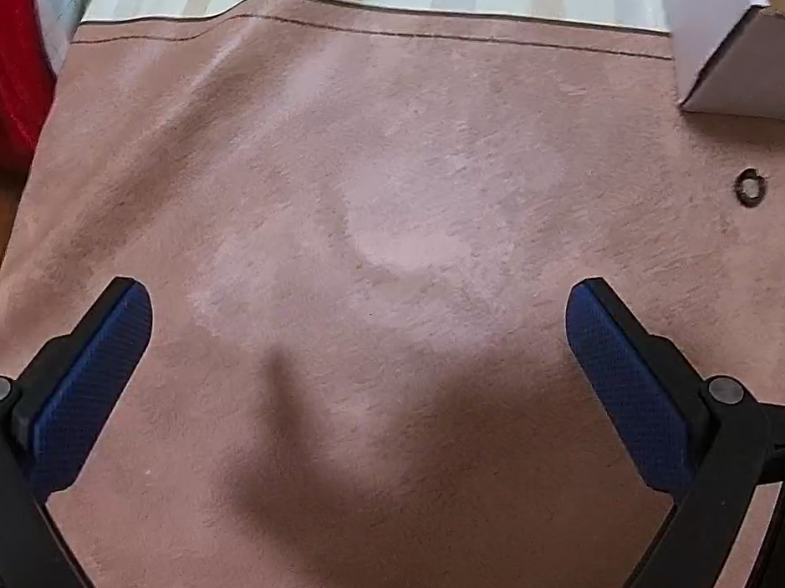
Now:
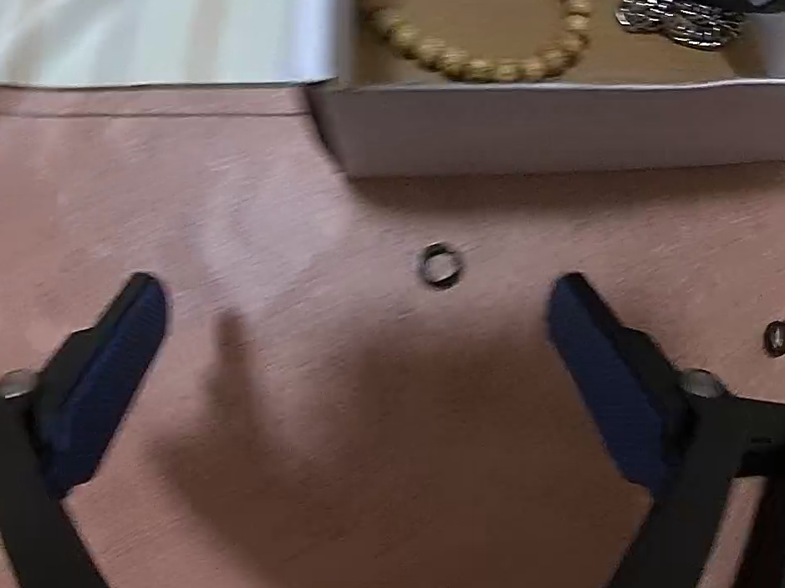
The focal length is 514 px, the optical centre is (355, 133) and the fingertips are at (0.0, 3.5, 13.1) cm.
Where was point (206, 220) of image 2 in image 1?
[566, 137]
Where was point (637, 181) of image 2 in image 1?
out of view
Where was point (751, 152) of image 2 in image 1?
out of view
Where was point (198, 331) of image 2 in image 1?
[561, 237]
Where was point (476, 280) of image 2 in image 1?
[772, 202]
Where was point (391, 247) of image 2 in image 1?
[716, 170]
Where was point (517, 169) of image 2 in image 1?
out of view
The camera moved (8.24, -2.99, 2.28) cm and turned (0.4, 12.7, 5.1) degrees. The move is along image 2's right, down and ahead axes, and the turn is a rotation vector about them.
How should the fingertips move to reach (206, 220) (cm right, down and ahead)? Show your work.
Match in image 1: (566, 137)
Lens distortion: too large to triangulate
Estimated depth ≈ 15.7 cm
Right of the camera ≈ -4.8 cm
Down from the camera ≈ 2.8 cm
From the fingertips = (right, down, depth) - fingertips = (-4.8, 2.8, 15.7) - (0.0, 3.5, 13.1) = (-4.8, -0.7, 2.6) cm
Between the fingers? no
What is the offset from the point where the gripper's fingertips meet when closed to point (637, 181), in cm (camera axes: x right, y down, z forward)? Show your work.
Match in image 1: out of view, so can't triangulate
Estimated depth ≈ 15.2 cm
Right of the camera ≈ 9.4 cm
Down from the camera ≈ 1.6 cm
From the fingertips = (right, down, depth) - fingertips = (9.4, 1.6, 15.2) - (0.0, 3.5, 13.1) = (9.4, -1.9, 2.1) cm
Between the fingers? no
